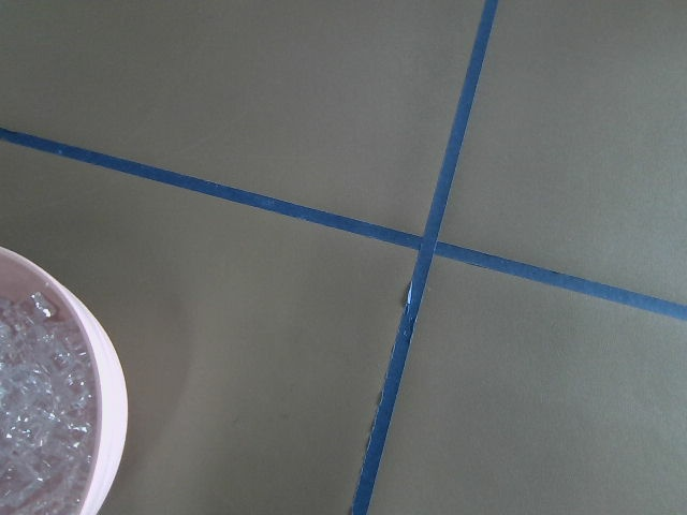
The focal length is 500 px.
Q1. does pixel (620, 215) sit closer to the lens than pixel (42, 308) does
A1. No

Q2. Give the depth of pixel (145, 485) relative to the camera.
A2. Approximately 32.1 cm

Q3. What depth would a depth sensor at the camera report for pixel (173, 398)?
A3. Approximately 33.4 cm

Q4. how far is pixel (311, 245) from pixel (42, 308) in real life
A4. Approximately 17.5 cm

Q5. Taking depth into account, what's the distance between pixel (380, 392) and pixel (620, 215)?
A5. Approximately 21.2 cm

